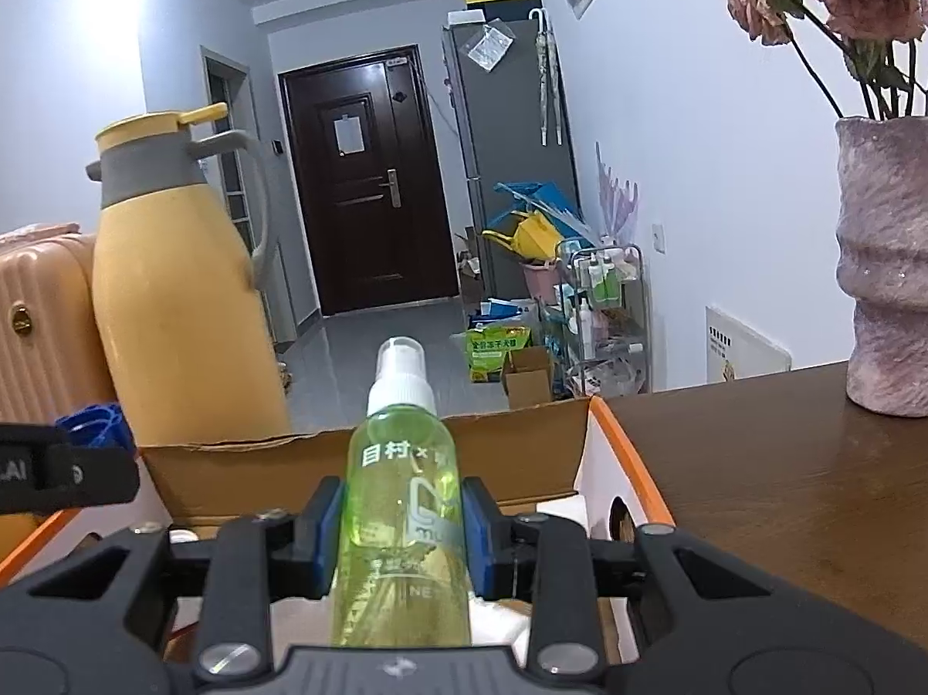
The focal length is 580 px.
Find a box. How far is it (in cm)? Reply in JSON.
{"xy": [526, 368], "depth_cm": 214.0}
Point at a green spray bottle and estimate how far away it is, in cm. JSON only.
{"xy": [401, 580], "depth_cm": 10.9}
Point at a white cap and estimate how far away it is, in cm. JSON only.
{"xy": [401, 382], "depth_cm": 16.7}
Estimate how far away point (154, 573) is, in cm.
7.6
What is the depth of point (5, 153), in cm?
248.1
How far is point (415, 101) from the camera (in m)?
4.297
